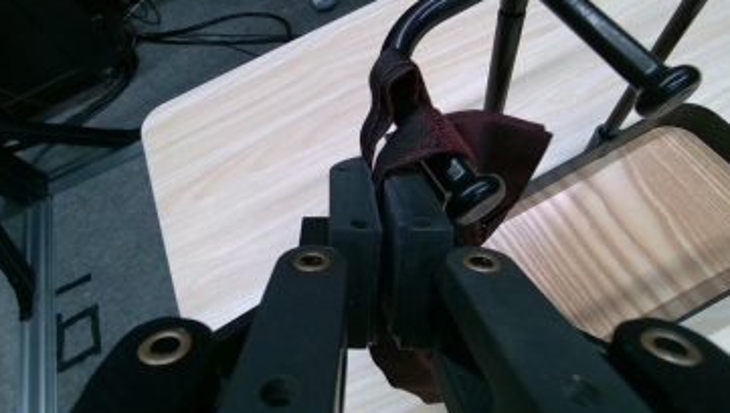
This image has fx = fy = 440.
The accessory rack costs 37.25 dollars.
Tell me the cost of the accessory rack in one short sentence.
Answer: The accessory rack costs 37.25 dollars.
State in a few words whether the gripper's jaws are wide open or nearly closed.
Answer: Nearly closed
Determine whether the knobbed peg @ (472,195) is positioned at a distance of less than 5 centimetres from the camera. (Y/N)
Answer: N.
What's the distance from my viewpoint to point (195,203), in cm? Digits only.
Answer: 33.1
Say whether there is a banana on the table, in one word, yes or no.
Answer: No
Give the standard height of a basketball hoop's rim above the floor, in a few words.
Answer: 10 feet (about 3.05 metres)
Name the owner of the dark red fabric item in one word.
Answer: Unknown
